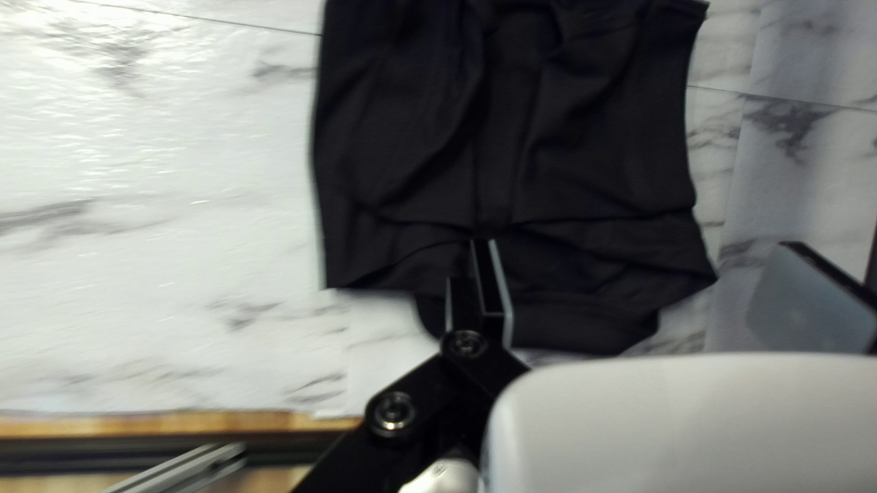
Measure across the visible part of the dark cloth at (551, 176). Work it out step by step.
Physical size ~ 27.4 cm
Endpoints: (315, 176), (689, 176)
Size in the image = 689 - 315 = 374 px
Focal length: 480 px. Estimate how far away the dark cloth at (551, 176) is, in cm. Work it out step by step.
Depth = focal length * physical size / size in the image = 480 * 27.4 / 374 = 35.2 cm
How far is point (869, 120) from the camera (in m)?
0.409
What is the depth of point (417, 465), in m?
0.097
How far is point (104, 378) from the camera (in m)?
0.338
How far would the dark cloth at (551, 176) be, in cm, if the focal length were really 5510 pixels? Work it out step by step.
Depth = focal length * physical size / size in the image = 5510 * 27.4 / 374 = 403.7 cm
